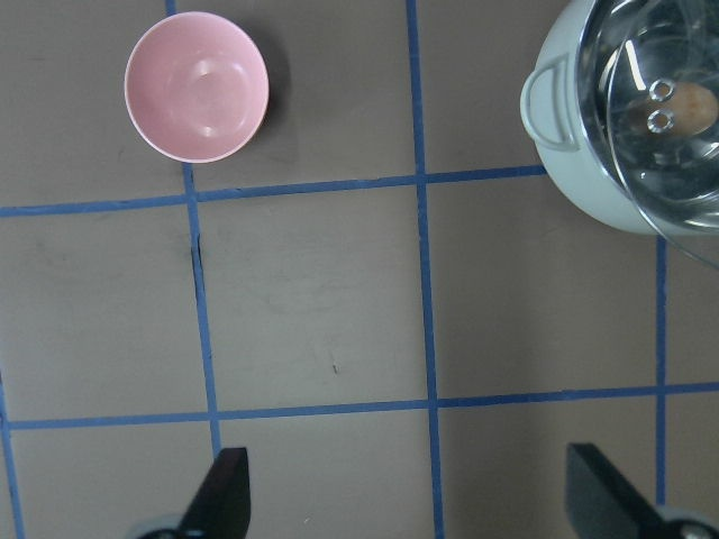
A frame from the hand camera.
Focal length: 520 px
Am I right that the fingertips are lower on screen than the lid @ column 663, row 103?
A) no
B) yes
B
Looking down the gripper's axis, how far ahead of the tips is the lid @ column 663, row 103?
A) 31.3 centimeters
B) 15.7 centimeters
A
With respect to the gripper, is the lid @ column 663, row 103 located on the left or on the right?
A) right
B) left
A
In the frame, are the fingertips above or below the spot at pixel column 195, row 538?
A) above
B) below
A
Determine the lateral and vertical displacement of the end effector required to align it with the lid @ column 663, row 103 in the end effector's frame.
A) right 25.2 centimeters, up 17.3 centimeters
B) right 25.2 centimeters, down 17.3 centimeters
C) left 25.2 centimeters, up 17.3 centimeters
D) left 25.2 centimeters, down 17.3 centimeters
A
